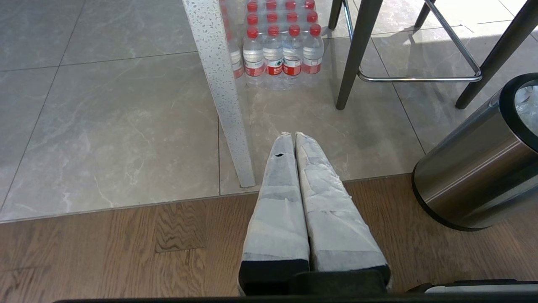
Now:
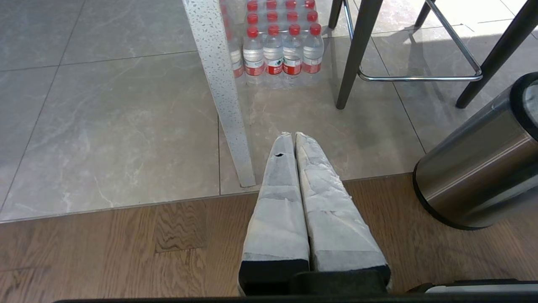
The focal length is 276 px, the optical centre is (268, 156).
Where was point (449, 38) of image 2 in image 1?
[448, 38]
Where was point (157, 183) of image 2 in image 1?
[157, 183]
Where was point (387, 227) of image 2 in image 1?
[386, 227]
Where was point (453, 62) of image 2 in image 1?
[452, 63]
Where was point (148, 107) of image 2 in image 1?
[148, 107]
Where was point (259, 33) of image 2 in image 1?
[259, 34]
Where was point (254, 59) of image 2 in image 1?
[254, 60]
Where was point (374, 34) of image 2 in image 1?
[374, 35]
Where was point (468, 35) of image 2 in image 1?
[467, 36]
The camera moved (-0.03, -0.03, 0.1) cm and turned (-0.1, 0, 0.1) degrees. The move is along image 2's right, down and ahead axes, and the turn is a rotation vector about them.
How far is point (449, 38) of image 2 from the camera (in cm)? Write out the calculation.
In image 1: (448, 38)
Lens distortion: small
Corrected for the turn = (448, 38) rotated by (0.1, 0, -0.1) degrees = (448, 37)
Disparity in x = 448 − 449 = -1 px, too small to triangulate
Depth ≈ 105.8 cm
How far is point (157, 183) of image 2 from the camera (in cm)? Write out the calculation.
In image 1: (157, 183)
Lens distortion: small
Corrected for the turn = (157, 183) rotated by (0.1, 0, -0.1) degrees = (157, 183)
Disparity in x = 157 − 157 = 0 px, too small to triangulate
Depth ≈ 77.8 cm
